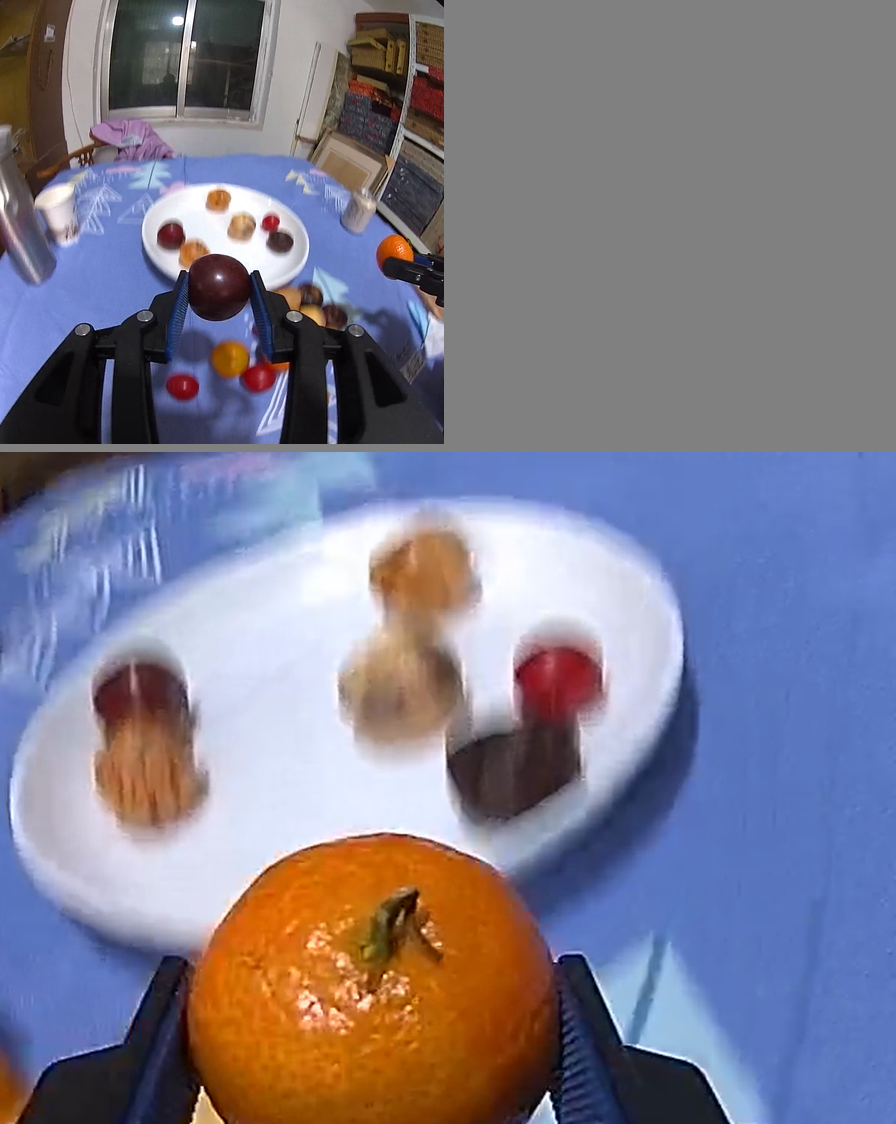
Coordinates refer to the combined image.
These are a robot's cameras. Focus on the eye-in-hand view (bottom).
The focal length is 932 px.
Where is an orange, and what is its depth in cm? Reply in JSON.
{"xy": [371, 1011], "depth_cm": 9.8}
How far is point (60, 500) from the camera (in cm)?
72.4
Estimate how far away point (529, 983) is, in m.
0.105
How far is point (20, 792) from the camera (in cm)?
33.6
